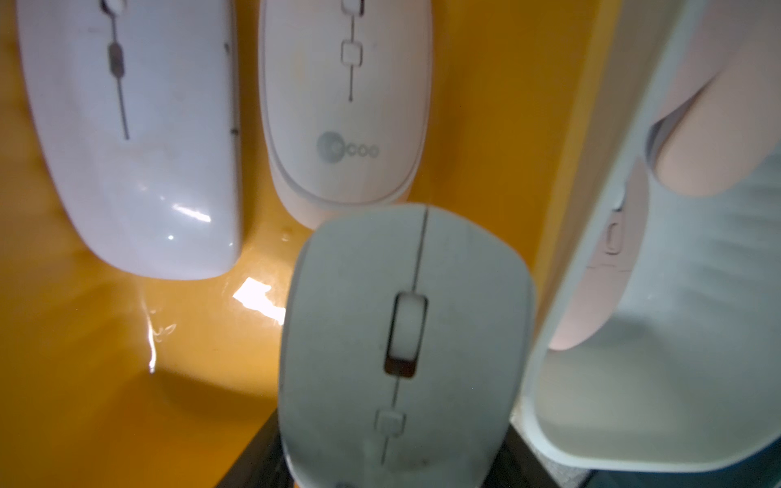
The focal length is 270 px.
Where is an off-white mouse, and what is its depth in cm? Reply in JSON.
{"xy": [345, 55], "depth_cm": 9.1}
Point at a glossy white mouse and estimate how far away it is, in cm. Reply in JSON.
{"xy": [131, 78], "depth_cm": 8.4}
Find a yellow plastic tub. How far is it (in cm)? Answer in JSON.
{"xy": [139, 364], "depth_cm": 13.6}
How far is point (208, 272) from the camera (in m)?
0.118
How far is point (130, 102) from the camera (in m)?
0.086
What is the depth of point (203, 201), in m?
0.101
